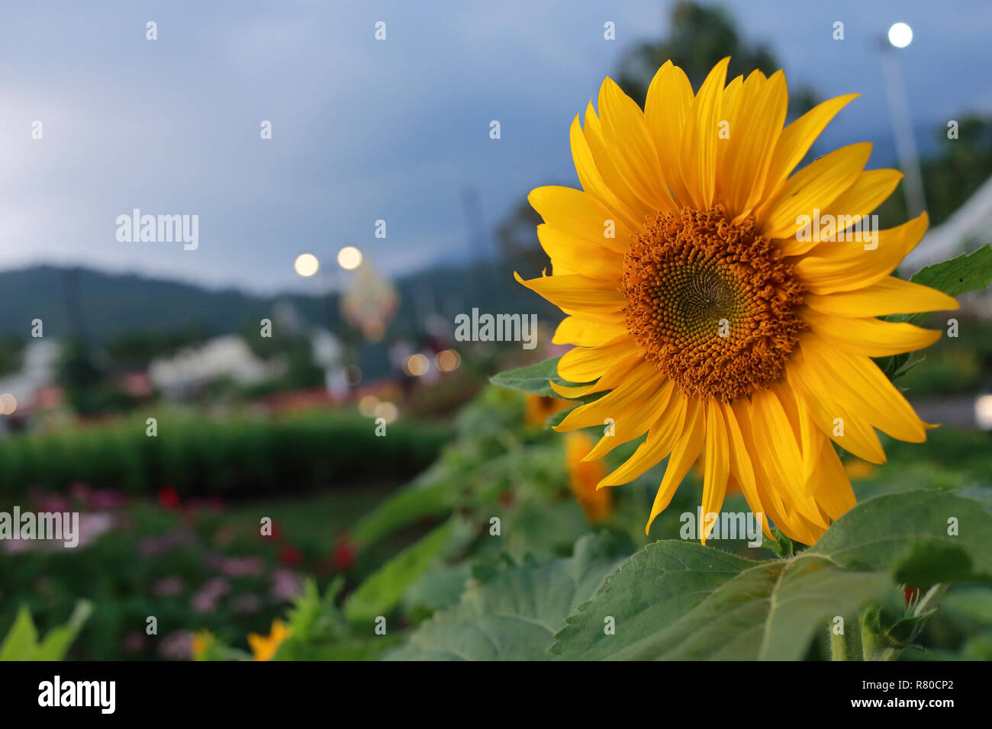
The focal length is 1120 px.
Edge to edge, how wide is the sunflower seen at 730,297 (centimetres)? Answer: 18.5 cm
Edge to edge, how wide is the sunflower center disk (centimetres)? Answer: 6.6 cm
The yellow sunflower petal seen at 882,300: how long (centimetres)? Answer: 5.2 cm
